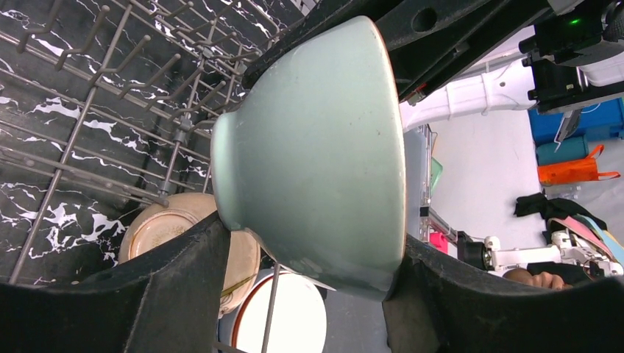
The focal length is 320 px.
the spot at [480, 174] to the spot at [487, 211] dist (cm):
30.3
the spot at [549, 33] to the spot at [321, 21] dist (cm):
17.9
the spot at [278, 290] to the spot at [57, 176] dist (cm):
23.0
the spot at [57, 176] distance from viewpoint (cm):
28.0
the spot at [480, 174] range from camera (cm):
238.1
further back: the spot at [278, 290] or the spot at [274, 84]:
spot at [278, 290]
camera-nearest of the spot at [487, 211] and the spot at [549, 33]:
spot at [549, 33]
